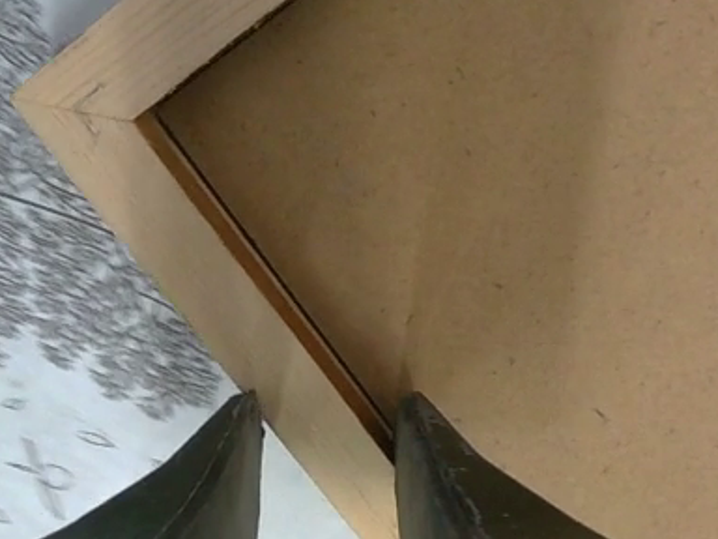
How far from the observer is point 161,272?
139 mm

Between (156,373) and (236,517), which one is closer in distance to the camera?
(236,517)

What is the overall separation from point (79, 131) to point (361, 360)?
6.6cm

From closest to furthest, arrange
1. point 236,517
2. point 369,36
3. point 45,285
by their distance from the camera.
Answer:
point 236,517 < point 369,36 < point 45,285

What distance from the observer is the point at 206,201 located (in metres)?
0.14

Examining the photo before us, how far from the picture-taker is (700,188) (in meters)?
0.14

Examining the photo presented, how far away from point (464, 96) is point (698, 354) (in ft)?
0.21

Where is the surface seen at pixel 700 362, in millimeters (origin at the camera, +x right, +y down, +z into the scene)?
(64, 18, 153)

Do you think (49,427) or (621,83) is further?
(49,427)

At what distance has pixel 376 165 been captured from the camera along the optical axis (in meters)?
0.14

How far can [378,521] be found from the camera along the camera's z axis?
15.1 cm

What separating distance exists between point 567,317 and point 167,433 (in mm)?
86

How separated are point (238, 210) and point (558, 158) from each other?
58mm

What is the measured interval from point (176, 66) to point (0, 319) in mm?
72

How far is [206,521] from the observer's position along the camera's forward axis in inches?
3.44

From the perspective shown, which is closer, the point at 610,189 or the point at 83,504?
the point at 610,189

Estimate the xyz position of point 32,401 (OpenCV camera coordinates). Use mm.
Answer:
(-70, 28, 170)

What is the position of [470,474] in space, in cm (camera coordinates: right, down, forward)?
(1.4, 2.5, 9.9)

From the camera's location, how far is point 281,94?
0.14 m

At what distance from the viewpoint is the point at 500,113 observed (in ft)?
0.47

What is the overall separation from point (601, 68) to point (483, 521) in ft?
0.28

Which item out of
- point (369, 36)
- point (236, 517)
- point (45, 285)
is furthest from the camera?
point (45, 285)

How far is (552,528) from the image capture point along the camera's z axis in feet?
0.27
